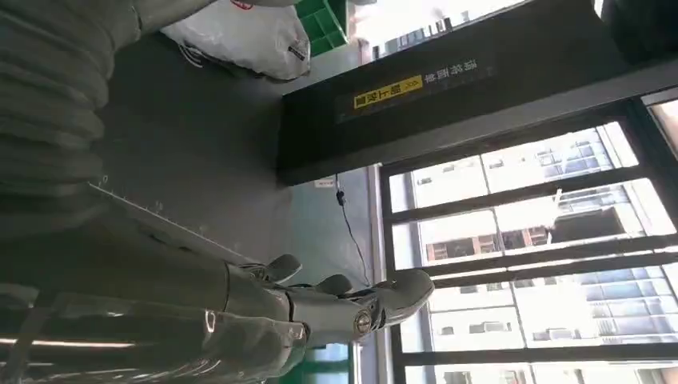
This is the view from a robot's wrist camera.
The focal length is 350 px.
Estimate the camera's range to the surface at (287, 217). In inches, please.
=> 19.1 inches
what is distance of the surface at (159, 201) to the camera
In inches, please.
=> 11.1 inches
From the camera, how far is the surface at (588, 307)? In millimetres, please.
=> 2419 millimetres
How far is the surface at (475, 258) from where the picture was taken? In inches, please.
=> 117.3 inches
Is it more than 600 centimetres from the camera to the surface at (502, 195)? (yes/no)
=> no
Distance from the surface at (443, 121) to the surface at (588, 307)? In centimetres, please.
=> 276.7 centimetres
